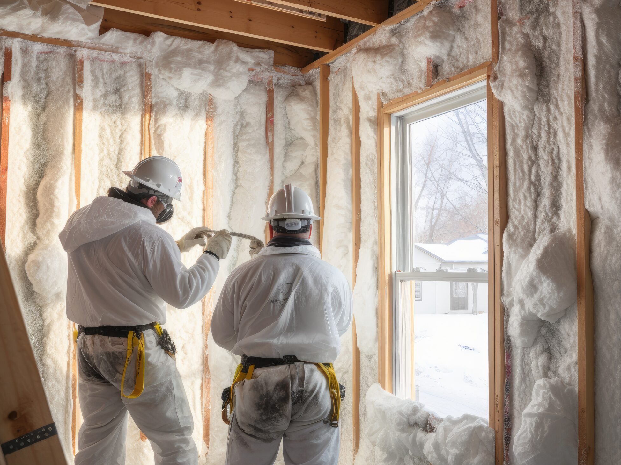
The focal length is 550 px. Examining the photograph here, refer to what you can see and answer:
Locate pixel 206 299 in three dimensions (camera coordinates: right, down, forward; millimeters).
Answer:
(-610, 395, 3305)

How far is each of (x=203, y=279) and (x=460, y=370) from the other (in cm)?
120

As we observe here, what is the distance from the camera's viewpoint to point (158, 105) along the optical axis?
3272 millimetres

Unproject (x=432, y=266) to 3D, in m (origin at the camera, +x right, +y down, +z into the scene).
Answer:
(0.58, 0.16, 2.60)

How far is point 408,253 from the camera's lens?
280 centimetres

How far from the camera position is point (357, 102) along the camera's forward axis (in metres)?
3.01

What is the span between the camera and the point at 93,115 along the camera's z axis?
316 centimetres

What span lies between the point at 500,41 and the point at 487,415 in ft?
5.01

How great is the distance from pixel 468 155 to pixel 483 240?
0.38m

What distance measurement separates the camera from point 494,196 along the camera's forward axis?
2.10 metres

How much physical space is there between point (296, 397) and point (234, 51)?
216 cm

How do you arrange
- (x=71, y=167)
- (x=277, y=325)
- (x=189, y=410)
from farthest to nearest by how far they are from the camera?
1. (x=71, y=167)
2. (x=189, y=410)
3. (x=277, y=325)

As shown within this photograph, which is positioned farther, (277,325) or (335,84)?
(335,84)

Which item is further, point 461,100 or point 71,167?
point 71,167

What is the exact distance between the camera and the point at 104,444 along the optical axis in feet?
7.95

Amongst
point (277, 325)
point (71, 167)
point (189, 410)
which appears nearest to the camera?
point (277, 325)

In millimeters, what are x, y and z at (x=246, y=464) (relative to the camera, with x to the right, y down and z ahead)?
(-240, 878, 2097)

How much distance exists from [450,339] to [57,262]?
6.63 ft

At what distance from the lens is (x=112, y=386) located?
2.42 m

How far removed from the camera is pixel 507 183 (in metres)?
2.08

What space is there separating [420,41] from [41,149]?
205cm

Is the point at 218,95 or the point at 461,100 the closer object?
the point at 461,100

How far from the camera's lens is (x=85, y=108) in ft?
10.3
